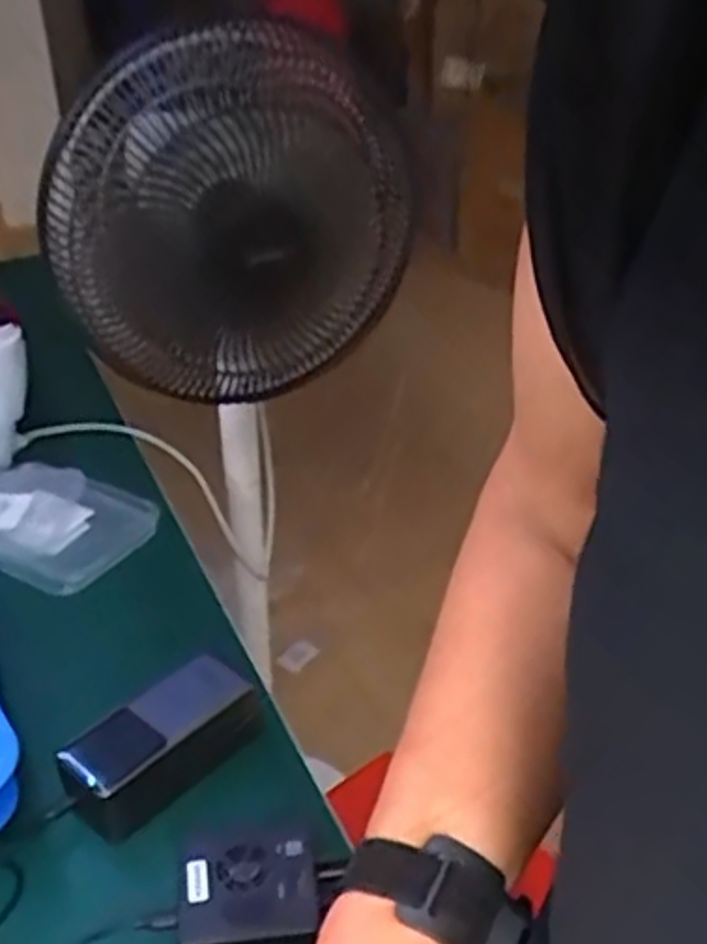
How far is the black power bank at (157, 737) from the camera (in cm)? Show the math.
Edges: (75, 808), (244, 677)
Real size: about 13.6 cm
Size in pixels = sqrt((244 - 75)^2 + (808 - 677)^2) = 214 px
Focal length: about 1050 px
Depth = focal length * real size / size in pixels = 1050 * 13.6 / 214 = 66.7 cm
